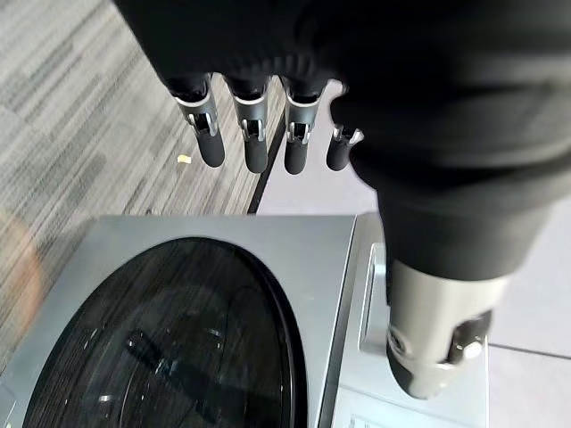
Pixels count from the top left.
1. i need the depth for the point at (459, 317)
Measure in meters.
0.075 meters
2. What's the 3D distance the point at (101, 100) to the point at (95, 316)? Measure in meters.
0.538 meters
3. Measure how much further back the point at (18, 318) is relative to the point at (375, 414). Measure in meters.
0.289 meters
4. Find the depth of the point at (101, 100). Measure in meters.
0.685 meters
5. What distance separates the point at (95, 316) from the camera? Measure in meters.
0.459 meters
6. Compute the norm of the vector from the point at (313, 413) to the point at (402, 325). Measure in meters.
0.258 meters
7. depth from camera for the point at (313, 413)
Measure in meters.
0.287 meters
